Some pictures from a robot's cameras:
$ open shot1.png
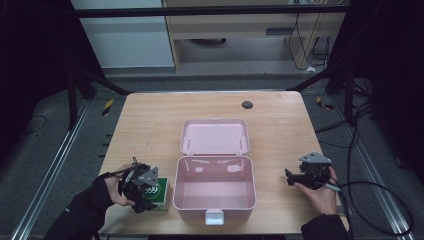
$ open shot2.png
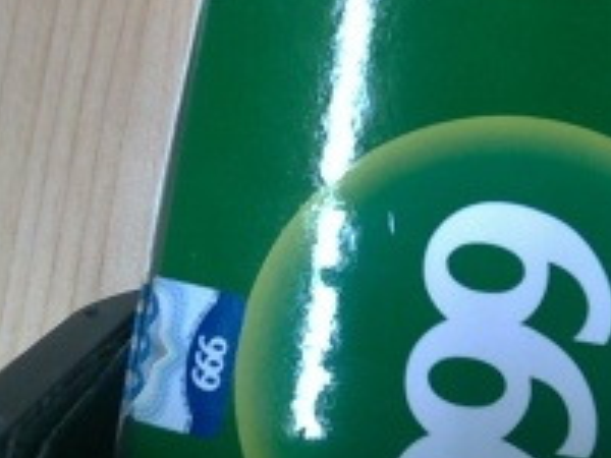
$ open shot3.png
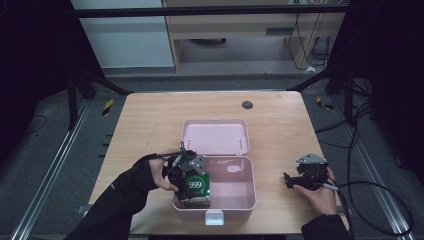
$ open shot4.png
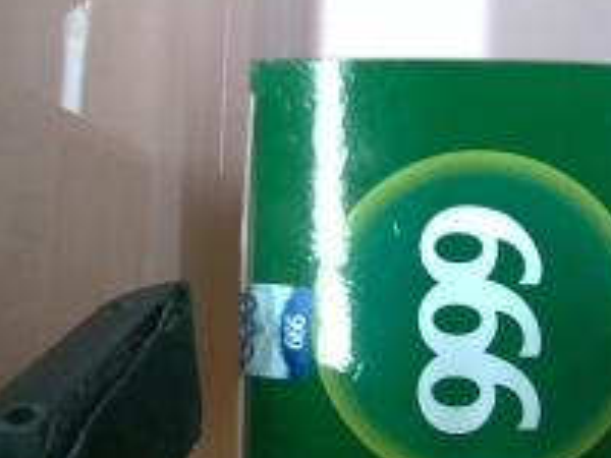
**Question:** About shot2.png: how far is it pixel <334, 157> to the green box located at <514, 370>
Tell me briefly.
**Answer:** Estimated: 2.6 cm.

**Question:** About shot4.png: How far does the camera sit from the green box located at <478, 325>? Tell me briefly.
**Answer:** Somewhere near 10.3 cm.

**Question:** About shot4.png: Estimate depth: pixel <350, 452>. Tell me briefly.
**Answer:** 9.5 cm.

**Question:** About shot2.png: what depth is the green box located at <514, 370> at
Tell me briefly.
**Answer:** About 5.8 cm from the camera.

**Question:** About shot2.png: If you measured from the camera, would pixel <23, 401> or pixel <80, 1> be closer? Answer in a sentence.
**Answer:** Pixel <23, 401> sits closer.

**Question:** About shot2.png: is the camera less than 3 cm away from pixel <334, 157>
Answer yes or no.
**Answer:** No.

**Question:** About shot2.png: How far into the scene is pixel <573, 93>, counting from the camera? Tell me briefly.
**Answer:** Roughly 6.0 cm from the viewpoint.

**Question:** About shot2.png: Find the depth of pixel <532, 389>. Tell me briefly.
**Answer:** Roughly 5.7 cm.

